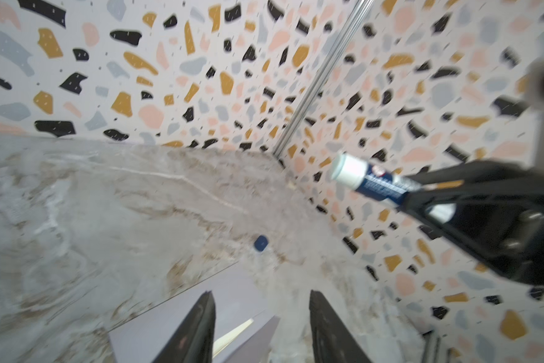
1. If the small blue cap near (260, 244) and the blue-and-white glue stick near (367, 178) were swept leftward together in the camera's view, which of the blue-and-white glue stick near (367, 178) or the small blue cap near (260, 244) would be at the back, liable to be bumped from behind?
The blue-and-white glue stick.
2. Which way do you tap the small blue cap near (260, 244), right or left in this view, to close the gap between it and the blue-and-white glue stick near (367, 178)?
Right.
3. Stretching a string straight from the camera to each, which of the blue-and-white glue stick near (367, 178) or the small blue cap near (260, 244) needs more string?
The small blue cap.
